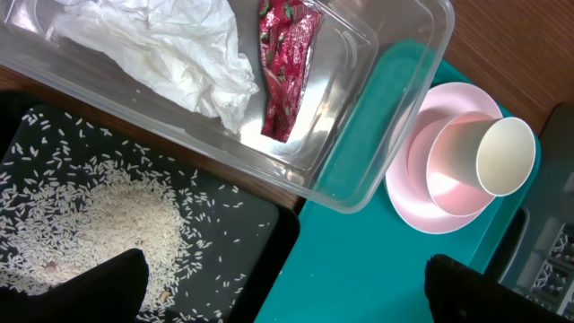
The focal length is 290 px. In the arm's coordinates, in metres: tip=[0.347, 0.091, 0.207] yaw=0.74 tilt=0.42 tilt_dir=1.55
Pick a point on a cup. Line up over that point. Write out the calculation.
Cup: at (482, 155)
Going straight down, the gripper lands at: (226, 164)
Gap right in the image ≈ 0.244 m
Gap up in the image ≈ 0.013 m
Image right, in the arm's axes = (cos(yaw), sin(yaw)) = (cos(0.74), sin(0.74)) = (0.738, 0.674)
Image up, in the arm's axes = (-sin(yaw), cos(yaw)) = (-0.674, 0.738)
Move = gap right × image right + gap up × image up = 0.244 × (0.738, 0.674) + 0.013 × (-0.674, 0.738) = (0.171, 0.174) m
Target = tip + move = (0.347, 0.091) + (0.171, 0.174) = (0.518, 0.265) m
Length of the move = √(0.171² + 0.174²) = 0.244 m
Lined up before the move (within 0.02 m)? 0.244 ≥ 0.02, so no
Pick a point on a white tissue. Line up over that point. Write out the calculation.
White tissue: at (168, 39)
Going straight down, the gripper lands at: (226, 164)
Gap right in the image ≈ -0.046 m
Gap up in the image ≈ 0.108 m
Image right, in the arm's axes = (cos(yaw), sin(yaw)) = (cos(0.74), sin(0.74)) = (0.738, 0.674)
Image up, in the arm's axes = (-sin(yaw), cos(yaw)) = (-0.674, 0.738)
Move = gap right × image right + gap up × image up = -0.046 × (0.738, 0.674) + 0.108 × (-0.674, 0.738) = (-0.107, 0.049) m
Target = tip + move = (0.347, 0.091) + (-0.107, 0.049) = (0.240, 0.140) m
Length of the move = √((-0.107)² + 0.049²) = 0.118 m
Lined up before the move (within 0.02 m)? 0.118 ≥ 0.02, so no
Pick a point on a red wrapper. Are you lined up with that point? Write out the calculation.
Red wrapper: at (290, 21)
Going straight down, the gripper lands at: (226, 164)
Gap right in the image ≈ 0.055 m
Gap up in the image ≈ 0.131 m
Image right, in the arm's axes = (cos(yaw), sin(yaw)) = (cos(0.74), sin(0.74)) = (0.738, 0.674)
Image up, in the arm's axes = (-sin(yaw), cos(yaw)) = (-0.674, 0.738)
Move = gap right × image right + gap up × image up = 0.055 × (0.738, 0.674) + 0.131 × (-0.674, 0.738) = (-0.048, 0.134) m
Target = tip + move = (0.347, 0.091) + (-0.048, 0.134) = (0.299, 0.225) m
Length of the move = √((-0.048)² + 0.134²) = 0.142 m
Lined up (within 0.02 m)? 0.142 ≥ 0.02, so no
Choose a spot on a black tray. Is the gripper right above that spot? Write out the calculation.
Black tray: at (257, 259)
Going straight down, the gripper lands at: (226, 164)
Gap right in the image ≈ 0.033 m
Gap up in the image ≈ -0.110 m
Image right, in the arm's axes = (cos(yaw), sin(yaw)) = (cos(0.74), sin(0.74)) = (0.738, 0.674)
Image up, in the arm's axes = (-sin(yaw), cos(yaw)) = (-0.674, 0.738)
Move = gap right × image right + gap up × image up = 0.033 × (0.738, 0.674) + (-0.110) × (-0.674, 0.738) = (0.098, -0.059) m
Target = tip + move = (0.347, 0.091) + (0.098, -0.059) = (0.445, 0.032) m
Length of the move = √(0.098² + (-0.059)²) = 0.114 m
Lined up (within 0.02 m)? 0.114 ≥ 0.02, so no
